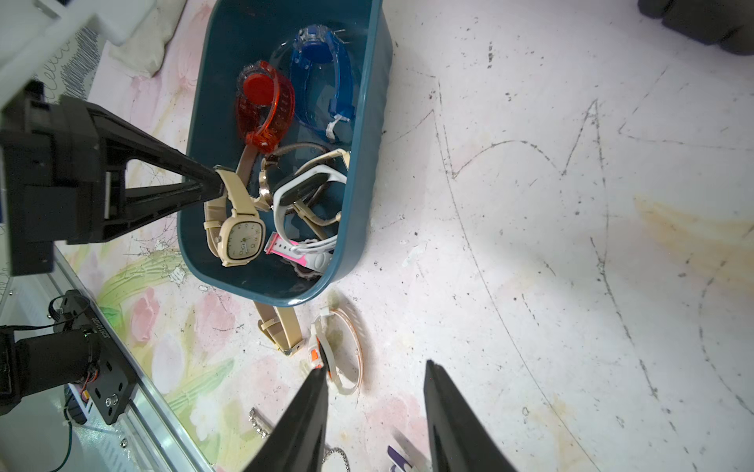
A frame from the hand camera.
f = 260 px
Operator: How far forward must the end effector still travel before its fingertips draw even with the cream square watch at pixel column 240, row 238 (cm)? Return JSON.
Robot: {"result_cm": 11.1}
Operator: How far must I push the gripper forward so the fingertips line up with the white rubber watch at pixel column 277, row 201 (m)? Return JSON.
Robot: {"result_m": 0.127}
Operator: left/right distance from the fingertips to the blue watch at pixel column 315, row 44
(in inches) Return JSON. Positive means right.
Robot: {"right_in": -2.0}
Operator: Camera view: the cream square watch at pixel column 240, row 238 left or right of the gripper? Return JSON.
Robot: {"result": "left"}
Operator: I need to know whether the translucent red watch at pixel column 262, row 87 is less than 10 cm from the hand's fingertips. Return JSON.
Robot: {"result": false}
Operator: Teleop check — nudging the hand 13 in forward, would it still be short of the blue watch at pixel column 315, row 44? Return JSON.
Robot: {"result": false}
